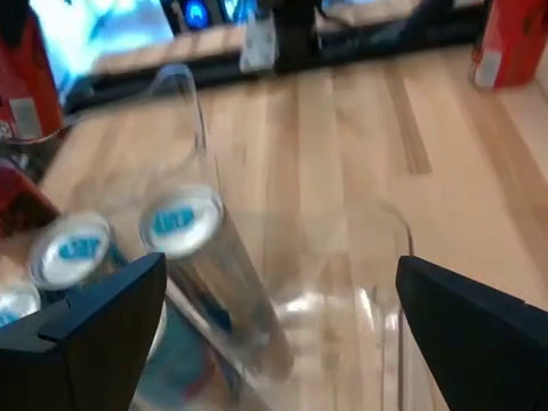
farther of pixel (224, 53) and pixel (488, 291)	Pixel (224, 53).
farther of pixel (64, 322) and pixel (386, 300)	Pixel (386, 300).
farther of pixel (90, 130) and pixel (283, 239)	Pixel (90, 130).
